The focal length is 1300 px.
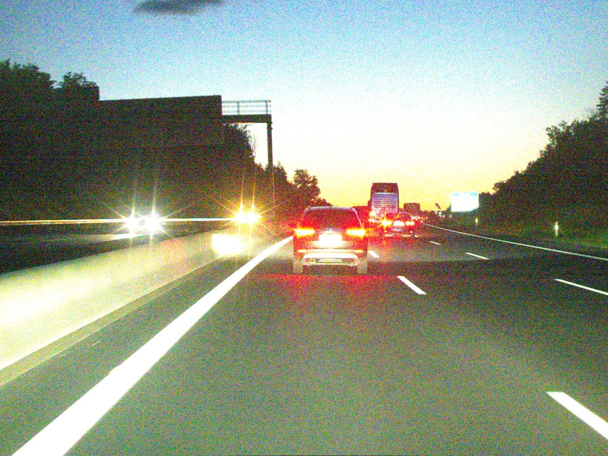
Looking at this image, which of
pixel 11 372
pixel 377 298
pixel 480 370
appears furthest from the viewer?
pixel 377 298

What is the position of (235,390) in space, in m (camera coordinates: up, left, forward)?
(-1.37, 0.58, 11.08)

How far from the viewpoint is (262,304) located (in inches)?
821

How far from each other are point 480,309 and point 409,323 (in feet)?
9.42

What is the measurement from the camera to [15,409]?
32.2ft

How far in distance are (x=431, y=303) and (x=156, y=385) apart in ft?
36.2

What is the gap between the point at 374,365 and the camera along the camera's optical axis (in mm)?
12845

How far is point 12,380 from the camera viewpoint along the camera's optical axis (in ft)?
37.6

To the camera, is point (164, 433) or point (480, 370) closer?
point (164, 433)

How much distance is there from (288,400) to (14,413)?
2.20m

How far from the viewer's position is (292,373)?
1226 centimetres

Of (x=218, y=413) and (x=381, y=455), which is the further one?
(x=218, y=413)

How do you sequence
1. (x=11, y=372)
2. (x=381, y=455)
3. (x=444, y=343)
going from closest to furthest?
(x=381, y=455) < (x=11, y=372) < (x=444, y=343)

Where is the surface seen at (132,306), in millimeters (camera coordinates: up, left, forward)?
(-1156, 2548, 19334)

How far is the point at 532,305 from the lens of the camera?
21.7 meters

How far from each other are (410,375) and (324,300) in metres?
10.1

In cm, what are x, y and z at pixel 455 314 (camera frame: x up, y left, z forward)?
(-128, -226, 1945)

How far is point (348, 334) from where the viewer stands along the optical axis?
53.2 feet

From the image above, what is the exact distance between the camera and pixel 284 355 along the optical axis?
13.8 meters

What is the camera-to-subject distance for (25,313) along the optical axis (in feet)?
43.4

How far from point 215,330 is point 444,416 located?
7053 mm

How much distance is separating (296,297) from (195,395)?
39.7 feet

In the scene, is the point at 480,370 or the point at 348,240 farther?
the point at 348,240
